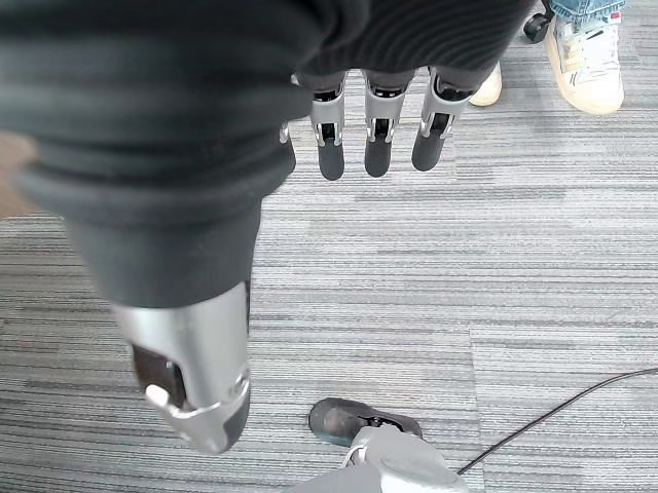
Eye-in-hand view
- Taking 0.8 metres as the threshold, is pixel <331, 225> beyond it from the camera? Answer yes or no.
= No
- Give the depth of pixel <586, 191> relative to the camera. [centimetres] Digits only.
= 57.6
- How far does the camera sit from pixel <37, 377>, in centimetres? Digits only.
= 54.4
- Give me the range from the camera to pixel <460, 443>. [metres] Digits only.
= 0.482
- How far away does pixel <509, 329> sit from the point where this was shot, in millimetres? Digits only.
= 522
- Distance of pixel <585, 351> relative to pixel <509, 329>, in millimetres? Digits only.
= 115
